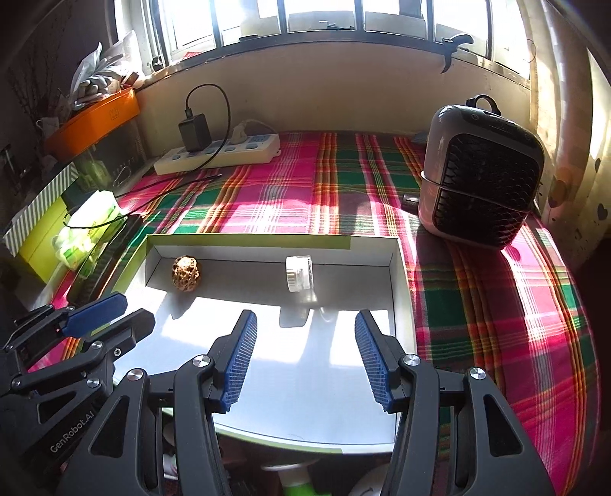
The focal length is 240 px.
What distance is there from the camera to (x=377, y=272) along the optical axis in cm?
19.1

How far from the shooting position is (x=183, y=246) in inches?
8.30

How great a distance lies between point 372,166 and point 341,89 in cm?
19.1

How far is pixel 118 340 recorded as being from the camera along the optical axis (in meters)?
0.094

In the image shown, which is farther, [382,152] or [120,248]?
[382,152]

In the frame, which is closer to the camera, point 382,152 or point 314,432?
point 314,432

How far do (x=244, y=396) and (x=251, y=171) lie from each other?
1.002 ft

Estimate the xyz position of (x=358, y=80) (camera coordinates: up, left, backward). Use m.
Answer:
(0.328, -0.103, -0.341)

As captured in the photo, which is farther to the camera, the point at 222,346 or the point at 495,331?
the point at 495,331

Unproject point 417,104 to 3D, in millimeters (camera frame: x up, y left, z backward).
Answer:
(294, -220, -348)

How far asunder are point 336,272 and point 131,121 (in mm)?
579

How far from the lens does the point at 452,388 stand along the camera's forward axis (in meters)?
0.061

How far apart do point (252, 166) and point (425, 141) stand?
30.1cm

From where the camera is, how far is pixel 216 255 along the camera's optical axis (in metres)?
0.212

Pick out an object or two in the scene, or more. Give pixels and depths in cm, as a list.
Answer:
- small white jar [299, 274]: 16.8 cm
- plaid cloth [306, 191]: 28.6 cm
- shallow white tray [397, 290]: 16.0 cm
- small grey fan heater [481, 172]: 14.1 cm

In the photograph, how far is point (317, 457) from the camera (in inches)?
3.34

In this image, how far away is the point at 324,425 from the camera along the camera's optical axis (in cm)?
11.8

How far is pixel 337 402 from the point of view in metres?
0.129
